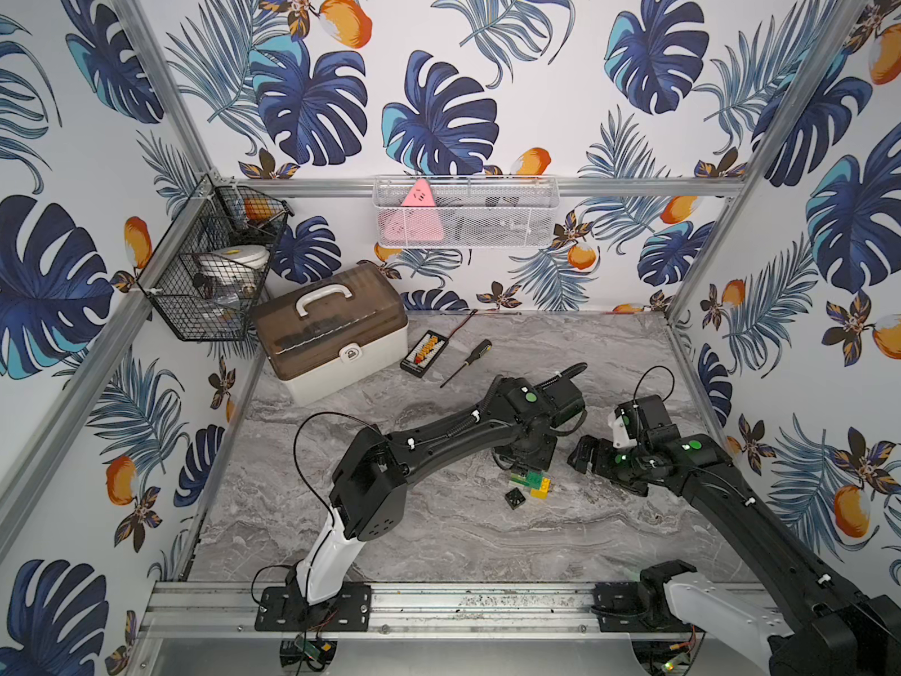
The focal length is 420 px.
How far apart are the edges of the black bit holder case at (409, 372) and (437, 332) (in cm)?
13.7
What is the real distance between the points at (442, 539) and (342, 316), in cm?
52.4
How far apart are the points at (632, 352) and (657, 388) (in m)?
0.131
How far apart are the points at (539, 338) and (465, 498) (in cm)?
50.8
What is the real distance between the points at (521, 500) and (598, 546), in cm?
17.0
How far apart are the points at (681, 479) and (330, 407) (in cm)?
76.4
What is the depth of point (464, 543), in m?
0.837
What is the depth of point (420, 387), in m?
1.069
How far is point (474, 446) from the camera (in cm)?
54.4
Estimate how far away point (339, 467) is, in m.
0.543
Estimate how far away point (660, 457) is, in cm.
57.3
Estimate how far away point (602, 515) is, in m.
0.873
